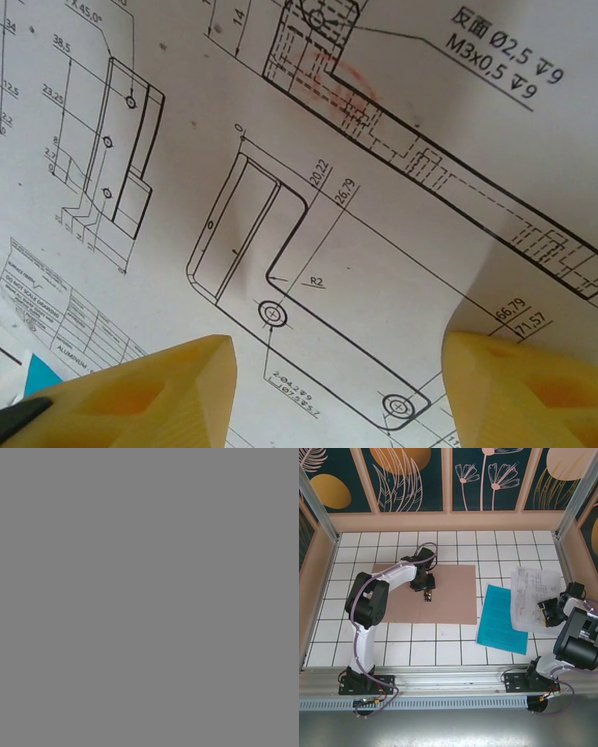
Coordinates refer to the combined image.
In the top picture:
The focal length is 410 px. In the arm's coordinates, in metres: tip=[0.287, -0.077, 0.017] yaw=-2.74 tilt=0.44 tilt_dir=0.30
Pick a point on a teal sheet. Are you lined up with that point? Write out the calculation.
Teal sheet: pixel (36, 371)
Going straight down, the gripper lands at: (352, 334)
Gap right in the image ≈ -0.163 m
Gap up in the image ≈ -0.080 m
Image right, in the arm's axes = (cos(yaw), sin(yaw)) = (cos(-2.74), sin(-2.74)) = (-0.920, -0.391)
Image up, in the arm's axes = (-sin(yaw), cos(yaw)) = (0.391, -0.920)
Move = gap right × image right + gap up × image up = -0.163 × (-0.920, -0.391) + (-0.080) × (0.391, -0.920) = (0.119, 0.137) m
New position = tip + move = (0.287, -0.077) + (0.119, 0.137) = (0.406, 0.060) m
Length of the move = √(0.119² + 0.137²) = 0.181 m
Lined up (within 0.02 m)? 0.181 ≥ 0.02, so no
